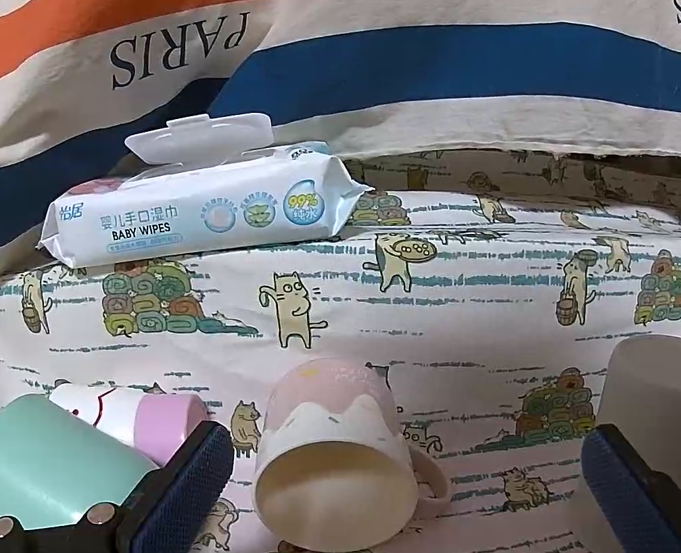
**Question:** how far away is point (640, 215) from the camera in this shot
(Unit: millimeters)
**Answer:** 350 millimeters

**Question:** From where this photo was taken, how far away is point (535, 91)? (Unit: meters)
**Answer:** 0.274 meters

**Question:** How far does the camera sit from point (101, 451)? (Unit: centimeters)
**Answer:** 16.2 centimeters

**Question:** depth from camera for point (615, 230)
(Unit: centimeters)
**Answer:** 30.1 centimeters

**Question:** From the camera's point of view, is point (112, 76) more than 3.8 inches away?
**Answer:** Yep

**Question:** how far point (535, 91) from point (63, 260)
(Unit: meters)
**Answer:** 0.360 meters

